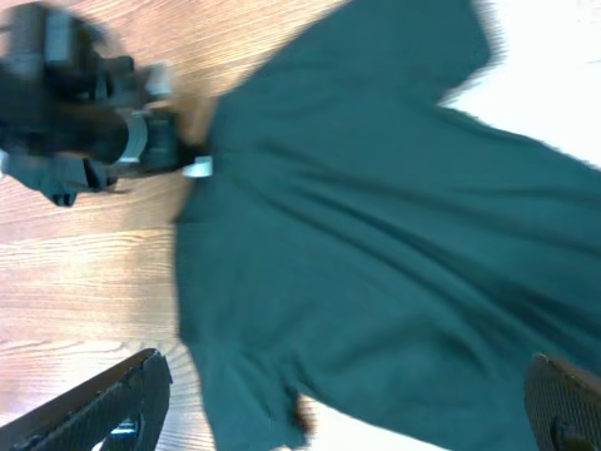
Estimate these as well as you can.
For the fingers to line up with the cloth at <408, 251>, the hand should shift three inches to the right.
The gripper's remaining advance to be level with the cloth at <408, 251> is thirteen inches.
